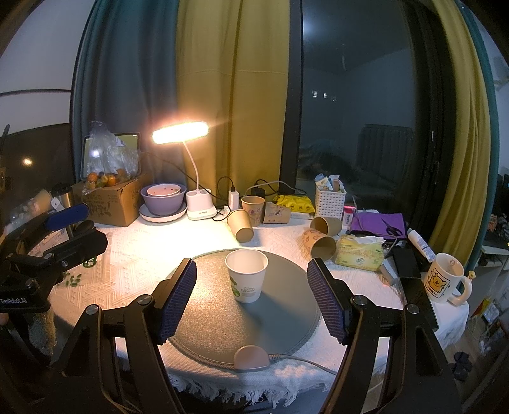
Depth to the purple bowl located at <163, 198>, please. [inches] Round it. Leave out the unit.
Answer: 23
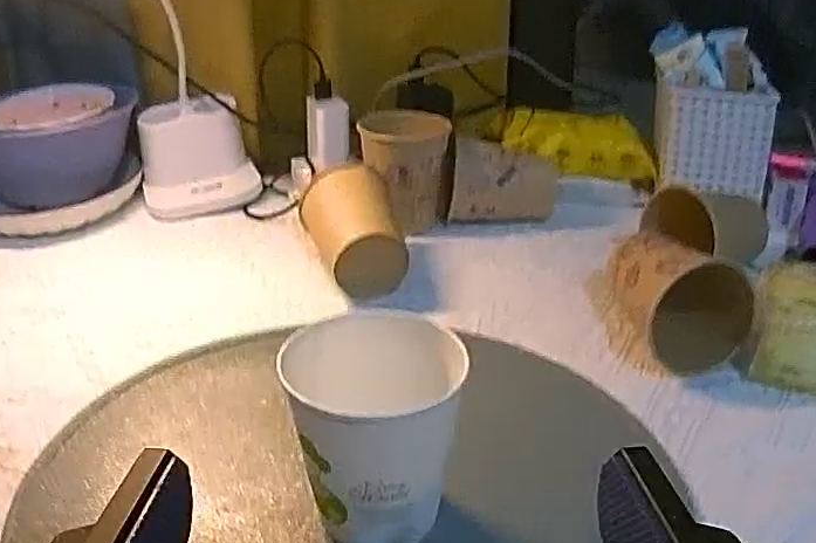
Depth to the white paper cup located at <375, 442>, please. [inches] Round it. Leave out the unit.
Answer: 10
